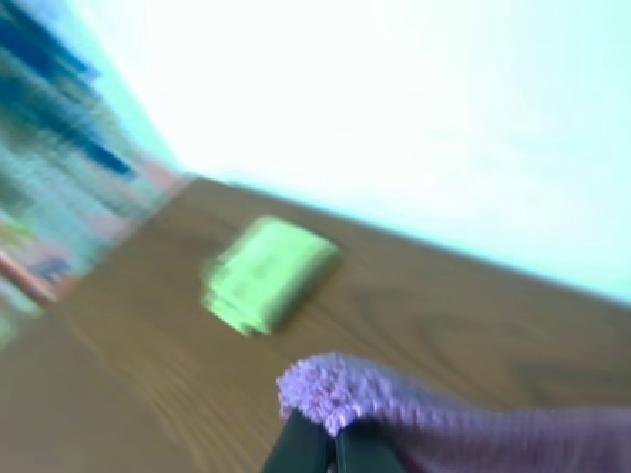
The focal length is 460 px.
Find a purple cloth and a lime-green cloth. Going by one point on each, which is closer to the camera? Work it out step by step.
Purple cloth: at (580, 460), depth ≈ 33.5 cm
Lime-green cloth: at (274, 262), depth ≈ 58.0 cm
Compare the depths: 33.5 < 58.0
Closer to the camera: purple cloth
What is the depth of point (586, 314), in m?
0.434
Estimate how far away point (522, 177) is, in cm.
43.3
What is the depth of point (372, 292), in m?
0.544
